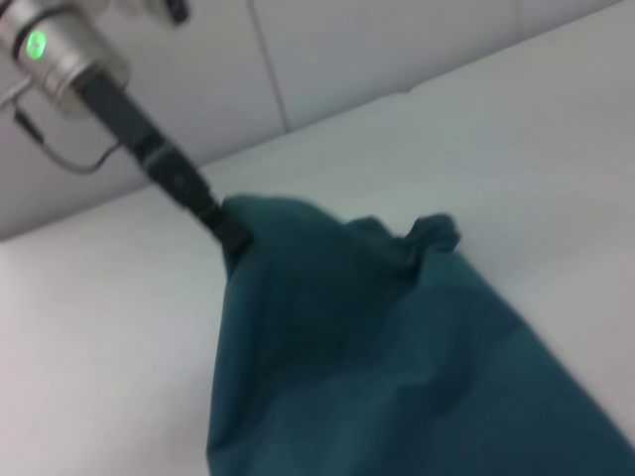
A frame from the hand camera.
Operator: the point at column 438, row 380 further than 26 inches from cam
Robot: No
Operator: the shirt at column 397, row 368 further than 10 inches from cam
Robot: Yes
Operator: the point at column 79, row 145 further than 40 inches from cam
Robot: No
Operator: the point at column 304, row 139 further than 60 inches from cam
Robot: No
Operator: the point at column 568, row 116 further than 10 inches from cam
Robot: Yes
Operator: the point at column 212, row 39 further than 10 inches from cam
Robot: Yes
